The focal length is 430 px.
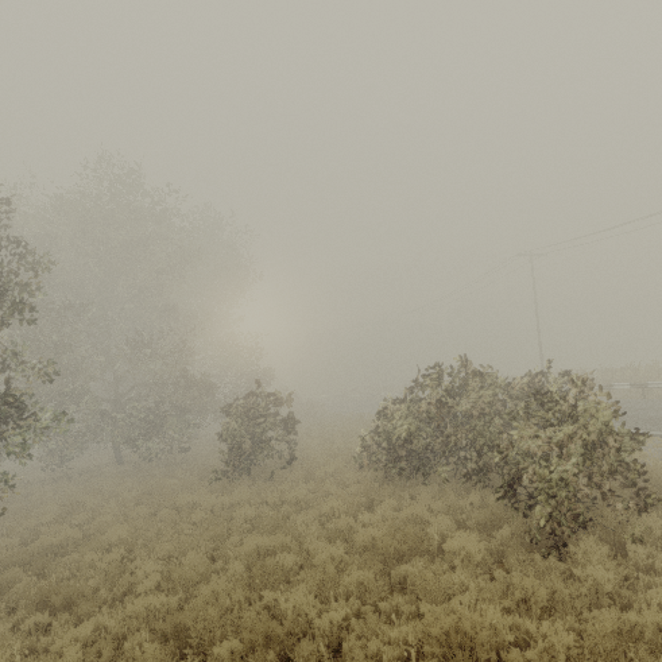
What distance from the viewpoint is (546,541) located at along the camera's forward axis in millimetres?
7318

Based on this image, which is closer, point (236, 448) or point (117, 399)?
point (236, 448)

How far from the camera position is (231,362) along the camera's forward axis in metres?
33.6

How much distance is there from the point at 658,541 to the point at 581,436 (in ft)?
6.50

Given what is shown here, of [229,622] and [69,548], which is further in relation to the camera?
[69,548]

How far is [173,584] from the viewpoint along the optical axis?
7952 mm

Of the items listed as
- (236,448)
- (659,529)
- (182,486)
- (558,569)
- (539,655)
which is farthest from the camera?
(182,486)

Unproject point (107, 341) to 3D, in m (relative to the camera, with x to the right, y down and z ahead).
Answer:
(-12.89, 0.75, 26.09)

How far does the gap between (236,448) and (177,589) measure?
8.20m

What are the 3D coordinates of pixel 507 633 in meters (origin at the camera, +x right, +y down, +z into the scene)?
(2.10, 3.60, 4.82)

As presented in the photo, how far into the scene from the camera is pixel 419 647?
16.7ft

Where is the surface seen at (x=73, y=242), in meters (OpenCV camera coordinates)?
(-12.95, -4.40, 23.15)

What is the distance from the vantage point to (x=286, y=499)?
12312 millimetres

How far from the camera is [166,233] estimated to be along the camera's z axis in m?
26.3

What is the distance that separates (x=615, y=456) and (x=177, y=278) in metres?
23.8

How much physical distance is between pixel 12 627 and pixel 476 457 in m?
9.71

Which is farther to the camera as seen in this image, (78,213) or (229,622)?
(78,213)

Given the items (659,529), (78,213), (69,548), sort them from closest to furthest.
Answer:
(659,529) → (69,548) → (78,213)

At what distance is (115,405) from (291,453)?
12.2m

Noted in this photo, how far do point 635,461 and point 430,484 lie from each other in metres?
5.33

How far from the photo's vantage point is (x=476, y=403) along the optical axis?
10.7 m

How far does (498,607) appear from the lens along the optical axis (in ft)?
16.9

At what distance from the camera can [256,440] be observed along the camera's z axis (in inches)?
659
